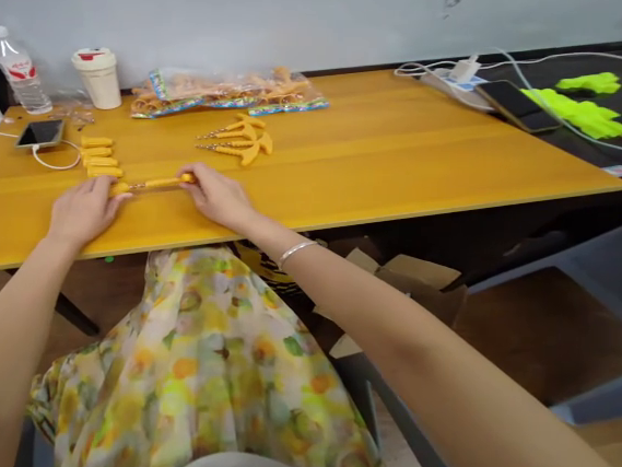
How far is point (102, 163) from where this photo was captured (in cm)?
48.0

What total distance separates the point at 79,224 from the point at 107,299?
0.895 meters

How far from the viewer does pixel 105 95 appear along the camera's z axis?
0.590m

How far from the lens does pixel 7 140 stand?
0.506 meters

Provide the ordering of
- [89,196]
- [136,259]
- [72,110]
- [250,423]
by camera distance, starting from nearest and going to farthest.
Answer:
[89,196], [250,423], [72,110], [136,259]

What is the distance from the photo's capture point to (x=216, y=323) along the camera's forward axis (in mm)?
470

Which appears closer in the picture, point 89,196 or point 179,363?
point 89,196

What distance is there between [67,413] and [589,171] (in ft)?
3.008

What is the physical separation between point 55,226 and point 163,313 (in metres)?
0.221

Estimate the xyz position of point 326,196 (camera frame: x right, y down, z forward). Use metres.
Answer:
(0.023, -0.076, 0.565)

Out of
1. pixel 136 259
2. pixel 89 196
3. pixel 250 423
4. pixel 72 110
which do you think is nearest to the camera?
pixel 89 196

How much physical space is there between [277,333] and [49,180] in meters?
0.492

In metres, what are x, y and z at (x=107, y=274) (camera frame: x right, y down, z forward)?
(-0.698, 0.208, 1.114)

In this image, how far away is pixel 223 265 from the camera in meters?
0.548

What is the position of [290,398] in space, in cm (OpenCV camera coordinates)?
(-3.1, 25.9, 47.5)

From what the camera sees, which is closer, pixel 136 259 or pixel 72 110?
pixel 72 110

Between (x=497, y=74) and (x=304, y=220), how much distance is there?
858mm

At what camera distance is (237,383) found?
0.439m

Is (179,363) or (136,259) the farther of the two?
(136,259)

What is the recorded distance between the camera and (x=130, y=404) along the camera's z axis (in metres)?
0.404

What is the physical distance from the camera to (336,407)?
491 millimetres

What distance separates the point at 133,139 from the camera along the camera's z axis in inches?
22.19

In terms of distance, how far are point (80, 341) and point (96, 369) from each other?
578mm
